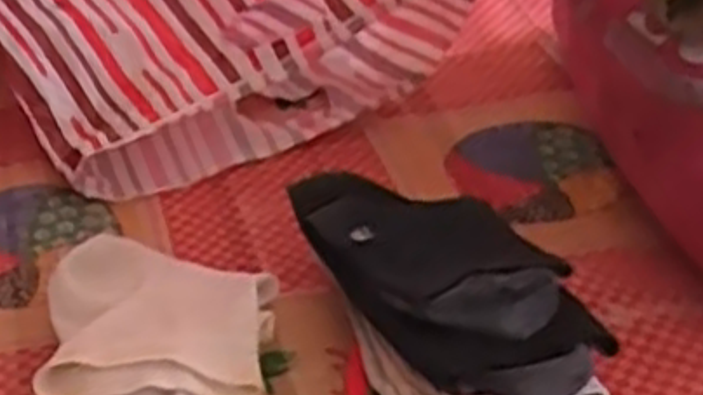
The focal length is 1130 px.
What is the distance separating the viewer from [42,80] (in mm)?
699

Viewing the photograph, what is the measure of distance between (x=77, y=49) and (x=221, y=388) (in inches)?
12.79

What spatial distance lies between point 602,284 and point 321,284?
0.491 ft

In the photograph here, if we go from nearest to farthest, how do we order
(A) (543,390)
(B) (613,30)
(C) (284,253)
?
(A) (543,390) → (B) (613,30) → (C) (284,253)

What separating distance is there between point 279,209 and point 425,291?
0.169 m

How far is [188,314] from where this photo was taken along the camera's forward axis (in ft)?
1.774

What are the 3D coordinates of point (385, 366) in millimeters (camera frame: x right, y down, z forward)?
(15, 76, 515)

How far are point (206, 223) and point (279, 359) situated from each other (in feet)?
0.443

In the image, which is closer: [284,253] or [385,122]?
[284,253]

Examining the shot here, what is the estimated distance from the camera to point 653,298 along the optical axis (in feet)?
2.035

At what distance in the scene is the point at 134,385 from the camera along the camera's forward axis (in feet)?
1.637

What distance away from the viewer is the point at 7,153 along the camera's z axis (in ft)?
2.302

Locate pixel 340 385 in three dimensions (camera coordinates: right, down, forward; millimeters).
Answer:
(-6, 94, 571)

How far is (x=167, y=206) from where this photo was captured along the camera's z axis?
2.226 feet

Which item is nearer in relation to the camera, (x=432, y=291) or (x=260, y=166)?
(x=432, y=291)

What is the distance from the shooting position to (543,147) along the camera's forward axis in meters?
0.738

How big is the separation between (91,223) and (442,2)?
27.0cm

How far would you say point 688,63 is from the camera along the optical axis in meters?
0.516

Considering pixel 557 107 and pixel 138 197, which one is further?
pixel 557 107

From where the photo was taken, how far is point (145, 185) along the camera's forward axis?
2.233 ft

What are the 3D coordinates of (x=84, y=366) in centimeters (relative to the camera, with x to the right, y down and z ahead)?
(-12.1, 7.7, 50.4)

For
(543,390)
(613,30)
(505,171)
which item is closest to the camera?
(543,390)

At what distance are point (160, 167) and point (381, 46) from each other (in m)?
0.173
